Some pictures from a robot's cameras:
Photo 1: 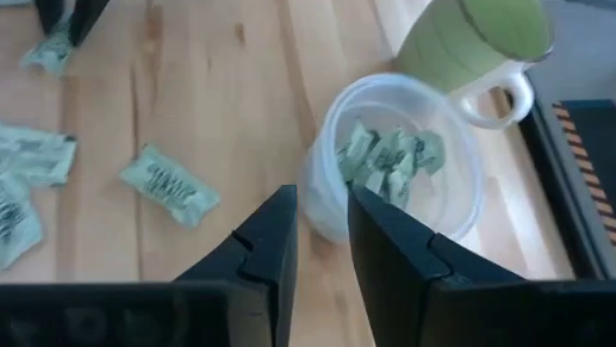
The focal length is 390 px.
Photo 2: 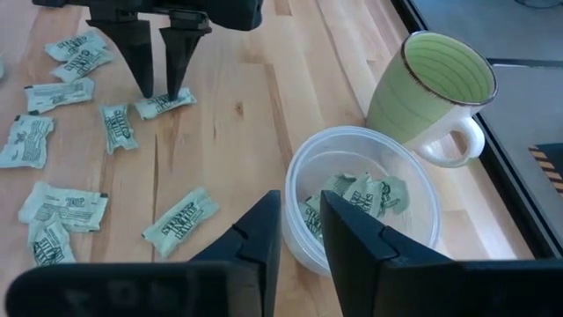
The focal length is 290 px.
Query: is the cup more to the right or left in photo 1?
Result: right
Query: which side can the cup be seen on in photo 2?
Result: right
